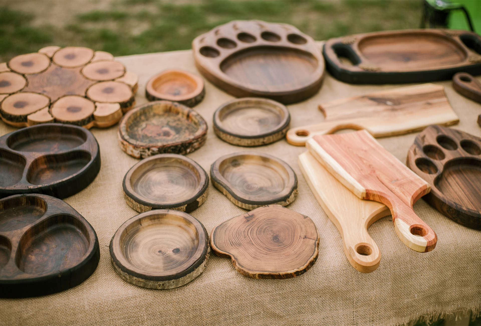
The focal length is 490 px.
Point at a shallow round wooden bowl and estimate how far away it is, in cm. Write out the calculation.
Position in the image: (160, 249)
Edge pixels: (110, 254), (208, 244)
Size in pixels = sqrt((208 - 110)**2 + (254 - 244)**2) = 99 px
Real size ~ 18.1 cm
Depth = focal length * real size / size in pixels = 490 * 18.1 / 99 = 89.6 cm
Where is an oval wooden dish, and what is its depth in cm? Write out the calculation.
Position in the image: (260, 60)
Edge pixels: (192, 47), (324, 71)
Size in pixels = sqrt((324 - 192)**2 + (71 - 47)**2) = 134 px
Real size ~ 36.8 cm
Depth = focal length * real size / size in pixels = 490 * 36.8 / 134 = 134.6 cm
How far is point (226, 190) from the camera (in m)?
0.998
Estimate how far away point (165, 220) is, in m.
0.940
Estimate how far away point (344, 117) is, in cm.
118.9
